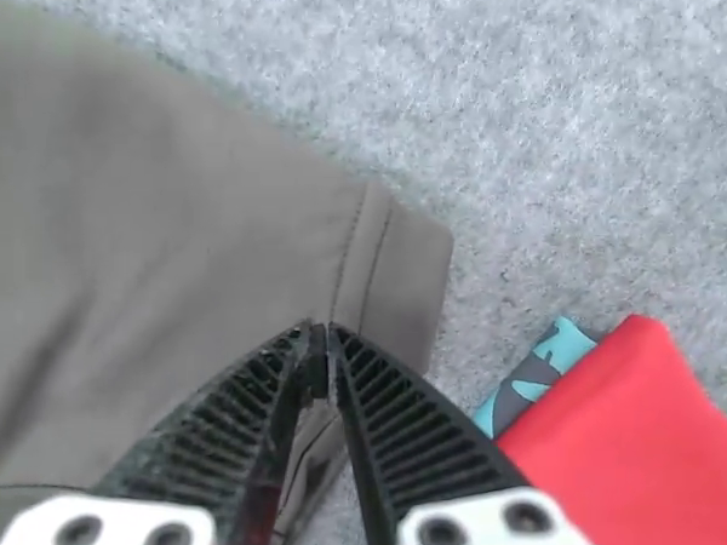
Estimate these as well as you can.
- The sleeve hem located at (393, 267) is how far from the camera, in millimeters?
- 163 millimeters.
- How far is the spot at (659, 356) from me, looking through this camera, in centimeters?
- The depth is 15.1 centimeters.
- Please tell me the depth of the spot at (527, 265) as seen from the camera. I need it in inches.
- Roughly 6.9 inches from the viewpoint.
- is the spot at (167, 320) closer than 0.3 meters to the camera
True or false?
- true
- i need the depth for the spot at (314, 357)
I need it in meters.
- I'd estimate 0.124 meters.
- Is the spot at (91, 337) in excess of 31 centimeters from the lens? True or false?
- false
